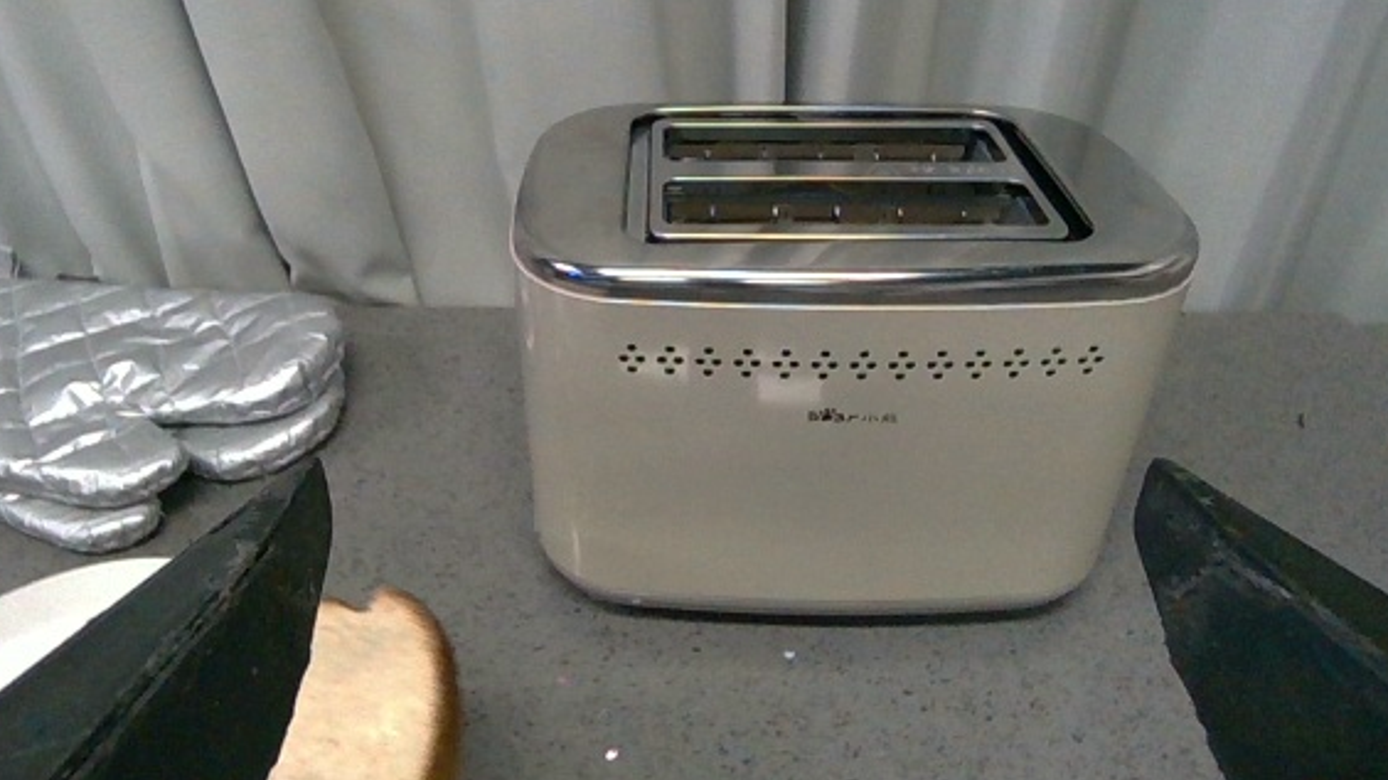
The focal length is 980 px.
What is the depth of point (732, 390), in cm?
34.7
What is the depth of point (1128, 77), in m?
0.608
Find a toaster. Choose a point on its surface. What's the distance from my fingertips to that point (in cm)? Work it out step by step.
Where the fingertips would meet: pixel (710, 485), depth ≈ 10.0 cm
Toaster: pixel (842, 402), depth ≈ 34.7 cm
Ahead = object depth - fingertip depth = 34.7 - 10.0 = 24.7 cm
Right of the fingertips ≈ 6.6 cm
Down from the fingertips ≈ 2.6 cm
Total distance = √(ahead² + right² + down²) = √(24.7² + 6.6² + 2.6²) = 25.7 cm
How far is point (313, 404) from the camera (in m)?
0.516
